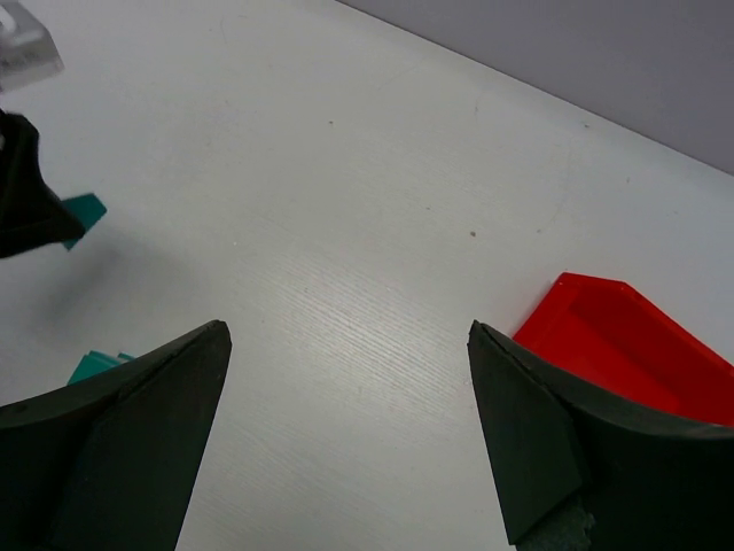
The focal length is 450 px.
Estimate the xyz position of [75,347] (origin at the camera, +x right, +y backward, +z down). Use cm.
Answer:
(-28.4, -43.2, 6.3)

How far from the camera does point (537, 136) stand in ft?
1.720

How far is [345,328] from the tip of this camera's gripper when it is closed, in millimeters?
301

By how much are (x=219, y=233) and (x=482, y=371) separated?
1.302ft

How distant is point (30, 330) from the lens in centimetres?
43.6

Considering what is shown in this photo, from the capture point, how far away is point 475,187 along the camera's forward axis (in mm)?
501

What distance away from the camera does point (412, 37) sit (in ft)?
1.848

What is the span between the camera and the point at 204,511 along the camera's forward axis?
0.393 meters

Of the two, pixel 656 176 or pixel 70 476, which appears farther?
pixel 656 176

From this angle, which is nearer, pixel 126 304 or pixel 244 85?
pixel 126 304

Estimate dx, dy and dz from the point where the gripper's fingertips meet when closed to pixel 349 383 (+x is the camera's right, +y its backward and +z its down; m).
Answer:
(-0.011, -0.283, 0.081)

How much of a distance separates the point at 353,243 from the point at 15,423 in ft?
1.368

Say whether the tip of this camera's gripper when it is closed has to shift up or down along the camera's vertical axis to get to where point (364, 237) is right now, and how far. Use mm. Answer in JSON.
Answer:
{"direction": "up", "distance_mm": 65}

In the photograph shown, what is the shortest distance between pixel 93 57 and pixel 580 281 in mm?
608

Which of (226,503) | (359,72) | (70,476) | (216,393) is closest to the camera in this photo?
(70,476)

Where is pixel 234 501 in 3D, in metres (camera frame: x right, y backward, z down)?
(-0.118, -0.397, 0.195)

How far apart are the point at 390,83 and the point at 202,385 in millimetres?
499

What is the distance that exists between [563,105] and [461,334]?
316mm

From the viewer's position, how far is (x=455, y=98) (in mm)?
537

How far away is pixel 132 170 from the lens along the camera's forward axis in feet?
1.616

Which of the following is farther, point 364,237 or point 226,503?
point 364,237

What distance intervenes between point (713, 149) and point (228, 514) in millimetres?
636

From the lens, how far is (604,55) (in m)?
0.473

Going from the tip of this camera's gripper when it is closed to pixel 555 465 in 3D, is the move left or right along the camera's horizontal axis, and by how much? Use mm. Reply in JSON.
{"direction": "right", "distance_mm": 41}

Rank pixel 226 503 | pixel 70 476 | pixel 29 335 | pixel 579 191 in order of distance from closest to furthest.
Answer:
pixel 70 476 < pixel 226 503 < pixel 29 335 < pixel 579 191

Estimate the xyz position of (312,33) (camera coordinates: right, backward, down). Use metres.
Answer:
(-0.069, -0.559, -0.311)

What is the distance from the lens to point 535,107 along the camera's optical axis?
0.537m
